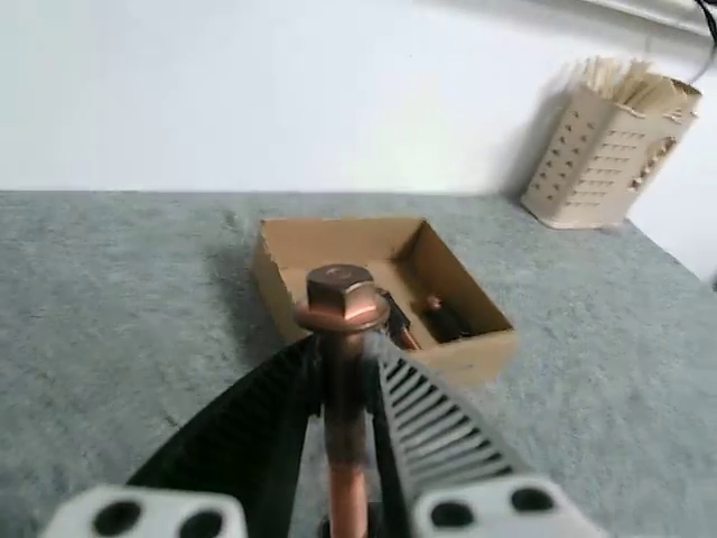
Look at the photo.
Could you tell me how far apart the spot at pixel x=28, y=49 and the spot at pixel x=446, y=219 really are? 40.0 centimetres
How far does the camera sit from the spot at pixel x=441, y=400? Looks like 10.1 centimetres.
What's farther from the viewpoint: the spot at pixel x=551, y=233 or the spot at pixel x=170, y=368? The spot at pixel x=551, y=233 is further.
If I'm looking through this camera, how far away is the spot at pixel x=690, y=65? Approximately 62.0 centimetres.
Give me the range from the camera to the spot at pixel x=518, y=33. Its depth is about 49.9 centimetres.
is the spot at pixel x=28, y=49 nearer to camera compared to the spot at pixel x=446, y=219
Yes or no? yes
